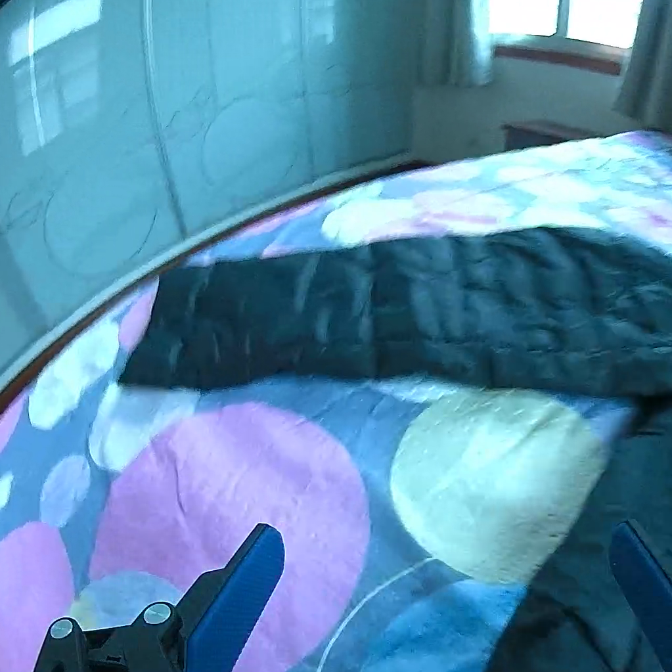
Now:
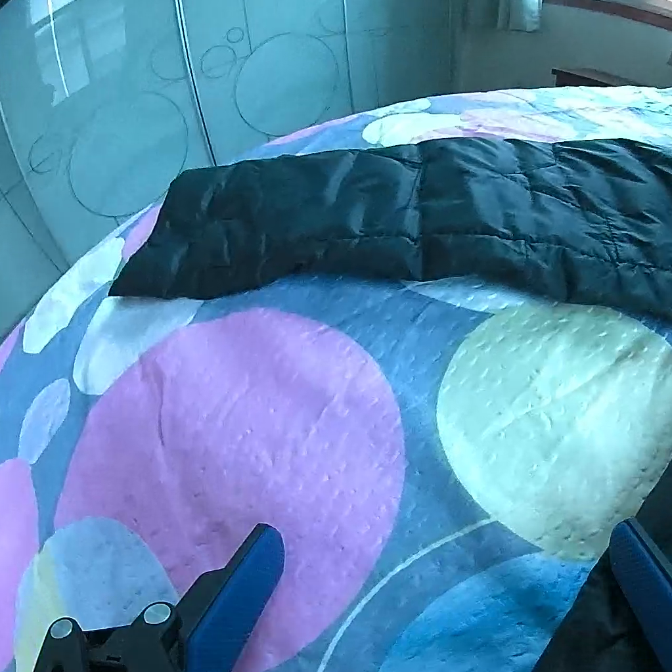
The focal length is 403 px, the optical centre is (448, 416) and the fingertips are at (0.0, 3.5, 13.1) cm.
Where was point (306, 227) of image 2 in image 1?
[282, 333]
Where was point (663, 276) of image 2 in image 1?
[571, 357]
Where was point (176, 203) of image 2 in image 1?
[167, 300]
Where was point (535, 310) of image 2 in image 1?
[465, 396]
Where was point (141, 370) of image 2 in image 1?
[155, 451]
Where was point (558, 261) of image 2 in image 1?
[483, 356]
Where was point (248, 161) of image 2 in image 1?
[226, 260]
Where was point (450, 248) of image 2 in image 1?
[396, 353]
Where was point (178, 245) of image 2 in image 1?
[173, 340]
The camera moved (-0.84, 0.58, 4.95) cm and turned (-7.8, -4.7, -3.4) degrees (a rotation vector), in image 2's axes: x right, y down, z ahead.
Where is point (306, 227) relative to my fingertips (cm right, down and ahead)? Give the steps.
In image 1: (282, 333)
Lens distortion: too large to triangulate
Depth by eye ≈ 17.1 cm
Right of the camera ≈ -6.9 cm
Down from the camera ≈ -9.1 cm
Offset = (right, down, depth) - fingertips = (-6.9, -9.1, 17.1) - (0.0, 3.5, 13.1) = (-6.9, -12.6, 4.0) cm
Between the fingers? no
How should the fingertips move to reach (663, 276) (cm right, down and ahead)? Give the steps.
In image 1: (571, 357)
Lens distortion: too large to triangulate
Depth by eye ≈ 15.9 cm
Right of the camera ≈ 9.9 cm
Down from the camera ≈ -6.4 cm
Offset = (right, down, depth) - fingertips = (9.9, -6.4, 15.9) - (0.0, 3.5, 13.1) = (9.9, -9.9, 2.8) cm
Between the fingers? no
